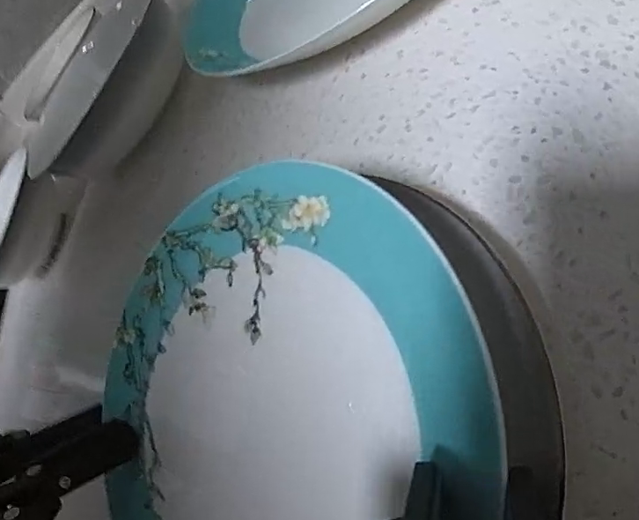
<question>Pixel <358, 497> is how far from pixel <518, 135> in meters?</question>
<answer>0.134m</answer>
<question>How far off is pixel <358, 497> from whoever took this picture in meters?</question>
<answer>0.159m</answer>
<question>Roughly how far is pixel <276, 278> from pixel <285, 375> in the actual scene in meters?</question>
<answer>0.036m</answer>
<question>Work out whether pixel <385, 68> or pixel <132, 70> is the more distant one.</question>
<answer>Pixel <132, 70></answer>
